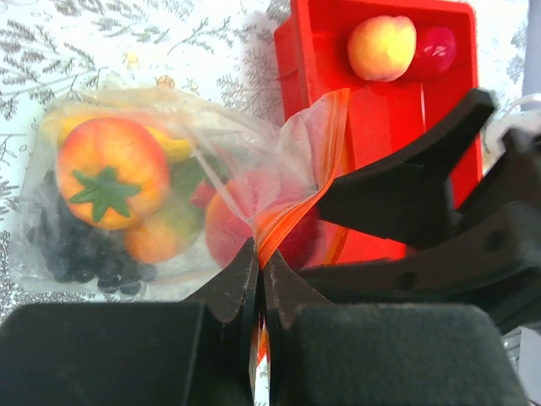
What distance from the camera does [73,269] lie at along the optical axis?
0.279 m

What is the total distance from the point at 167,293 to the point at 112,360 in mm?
333

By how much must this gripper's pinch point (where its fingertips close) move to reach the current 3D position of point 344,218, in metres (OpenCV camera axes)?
(0.053, -0.010, 0.064)

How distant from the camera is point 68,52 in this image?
29.0 cm

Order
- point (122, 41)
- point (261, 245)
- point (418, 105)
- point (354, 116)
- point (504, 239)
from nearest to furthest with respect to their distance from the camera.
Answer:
point (504, 239) → point (261, 245) → point (122, 41) → point (354, 116) → point (418, 105)

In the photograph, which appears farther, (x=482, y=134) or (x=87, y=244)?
(x=482, y=134)

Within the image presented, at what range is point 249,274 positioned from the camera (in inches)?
3.85

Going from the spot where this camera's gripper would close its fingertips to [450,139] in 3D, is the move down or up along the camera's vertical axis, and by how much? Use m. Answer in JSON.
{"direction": "up", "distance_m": 0.051}

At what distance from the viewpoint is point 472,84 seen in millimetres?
446

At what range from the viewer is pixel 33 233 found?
0.904ft

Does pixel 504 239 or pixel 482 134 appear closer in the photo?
pixel 504 239

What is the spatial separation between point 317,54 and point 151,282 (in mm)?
328

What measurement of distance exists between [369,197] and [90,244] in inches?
8.82

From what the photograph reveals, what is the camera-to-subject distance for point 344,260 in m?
0.445

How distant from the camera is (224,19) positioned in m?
0.355

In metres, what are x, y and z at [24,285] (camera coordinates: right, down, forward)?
(-0.209, 0.069, 0.286)

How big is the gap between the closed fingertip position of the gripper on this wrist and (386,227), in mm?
99

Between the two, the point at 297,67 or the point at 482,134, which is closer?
the point at 297,67

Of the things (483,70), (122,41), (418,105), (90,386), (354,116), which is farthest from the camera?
(483,70)

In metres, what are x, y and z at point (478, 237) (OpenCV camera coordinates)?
(0.067, 0.010, 0.102)

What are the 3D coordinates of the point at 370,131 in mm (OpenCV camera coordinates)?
(149, -104, 460)

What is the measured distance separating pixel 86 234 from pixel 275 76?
0.265 meters

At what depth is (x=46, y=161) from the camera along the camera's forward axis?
27.4cm

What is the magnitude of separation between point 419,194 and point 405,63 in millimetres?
272

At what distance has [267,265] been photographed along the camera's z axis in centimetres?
10.9

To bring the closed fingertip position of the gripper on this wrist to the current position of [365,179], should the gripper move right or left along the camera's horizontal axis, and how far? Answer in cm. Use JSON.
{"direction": "right", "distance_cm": 6.0}

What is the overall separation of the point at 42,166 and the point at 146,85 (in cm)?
12.0
